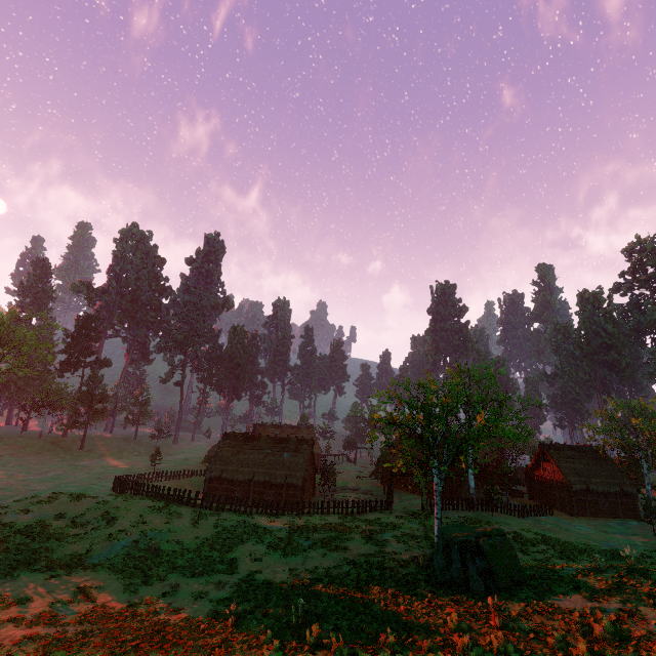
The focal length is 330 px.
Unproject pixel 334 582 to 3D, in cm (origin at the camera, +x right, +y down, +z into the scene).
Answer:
(33, 1273, 1639)

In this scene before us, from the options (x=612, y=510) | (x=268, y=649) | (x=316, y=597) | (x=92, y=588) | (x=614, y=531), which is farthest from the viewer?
(x=612, y=510)

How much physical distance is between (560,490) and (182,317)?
254 ft

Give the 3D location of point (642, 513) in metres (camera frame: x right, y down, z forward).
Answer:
(40.53, 23.87, 42.31)

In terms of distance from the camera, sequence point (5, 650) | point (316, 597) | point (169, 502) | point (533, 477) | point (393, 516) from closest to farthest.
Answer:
point (5, 650), point (316, 597), point (169, 502), point (393, 516), point (533, 477)

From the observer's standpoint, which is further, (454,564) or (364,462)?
(364,462)

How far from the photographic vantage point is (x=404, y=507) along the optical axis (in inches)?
1341

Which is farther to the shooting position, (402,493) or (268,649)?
(402,493)

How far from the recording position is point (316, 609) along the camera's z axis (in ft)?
42.6

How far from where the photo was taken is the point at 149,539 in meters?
21.9

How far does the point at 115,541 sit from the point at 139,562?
2644mm

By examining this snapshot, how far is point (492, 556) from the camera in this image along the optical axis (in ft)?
45.2

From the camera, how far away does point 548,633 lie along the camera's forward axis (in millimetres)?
9594

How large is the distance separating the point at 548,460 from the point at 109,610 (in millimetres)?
49299

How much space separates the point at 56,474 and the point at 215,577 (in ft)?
136

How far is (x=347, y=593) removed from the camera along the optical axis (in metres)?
14.8

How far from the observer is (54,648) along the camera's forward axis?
430 inches

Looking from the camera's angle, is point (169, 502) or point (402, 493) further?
point (402, 493)

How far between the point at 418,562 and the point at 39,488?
41.4 meters

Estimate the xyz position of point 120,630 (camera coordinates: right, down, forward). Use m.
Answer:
(-7.83, 11.43, 12.38)

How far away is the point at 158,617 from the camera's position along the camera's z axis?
1369 cm

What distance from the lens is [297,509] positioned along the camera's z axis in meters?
31.1

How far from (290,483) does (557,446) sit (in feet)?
118
